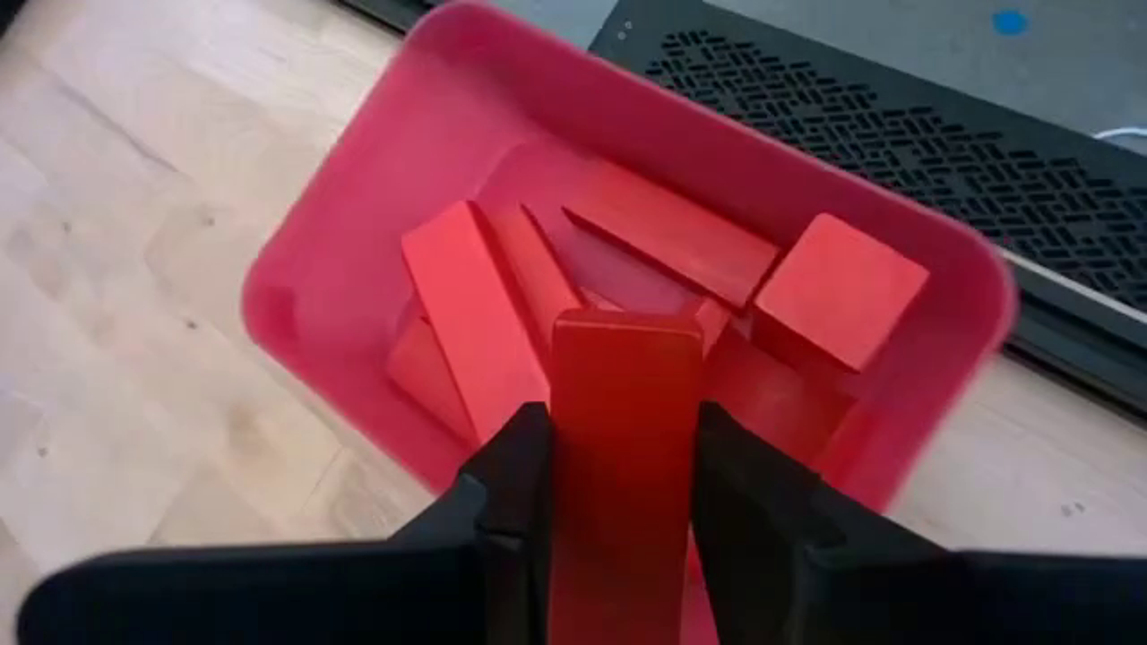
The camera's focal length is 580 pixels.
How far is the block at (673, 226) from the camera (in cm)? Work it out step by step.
Real span ≈ 2.5 cm
Opposite edges: (654, 263), (688, 199)
Span in the image = sqrt((688 - 654)^2 + (263 - 199)^2) = 72 px
Depth = focal length * real span / span in the image = 580 * 2.5 / 72 = 20.1 cm
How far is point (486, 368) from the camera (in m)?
0.173
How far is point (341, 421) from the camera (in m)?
0.240
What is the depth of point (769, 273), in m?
0.187
